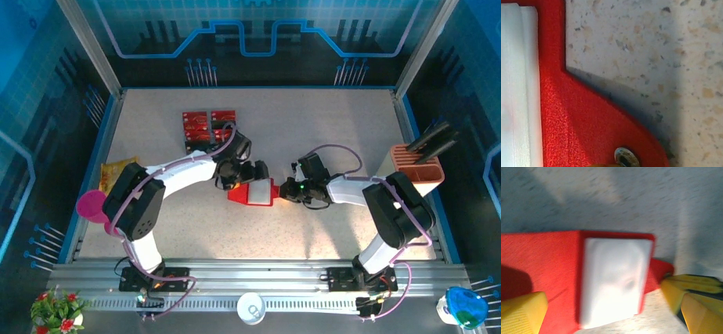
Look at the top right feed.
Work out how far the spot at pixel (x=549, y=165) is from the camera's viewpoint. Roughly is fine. 11cm
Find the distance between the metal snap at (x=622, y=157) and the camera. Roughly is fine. 9cm
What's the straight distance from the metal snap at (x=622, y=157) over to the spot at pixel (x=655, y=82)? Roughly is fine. 3cm
